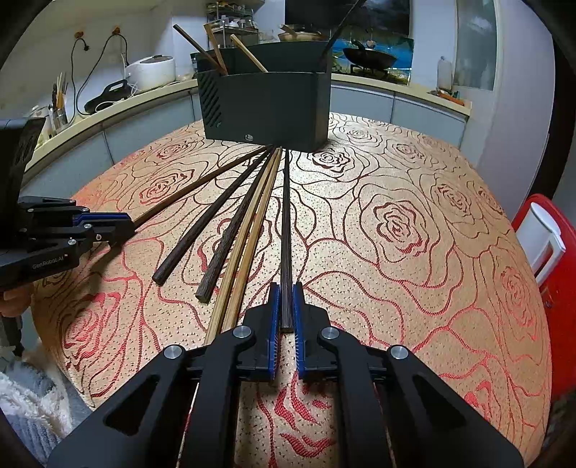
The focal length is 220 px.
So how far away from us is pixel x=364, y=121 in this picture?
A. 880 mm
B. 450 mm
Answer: B
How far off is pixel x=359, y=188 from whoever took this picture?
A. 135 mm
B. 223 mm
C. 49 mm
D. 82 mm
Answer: B
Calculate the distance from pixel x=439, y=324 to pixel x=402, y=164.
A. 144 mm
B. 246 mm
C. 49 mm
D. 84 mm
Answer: B
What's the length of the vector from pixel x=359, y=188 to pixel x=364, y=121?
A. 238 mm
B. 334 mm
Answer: B
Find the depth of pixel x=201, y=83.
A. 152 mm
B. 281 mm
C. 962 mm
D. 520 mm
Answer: B
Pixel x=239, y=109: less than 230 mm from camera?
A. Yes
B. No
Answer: B
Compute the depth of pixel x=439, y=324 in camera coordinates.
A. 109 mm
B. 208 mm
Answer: A
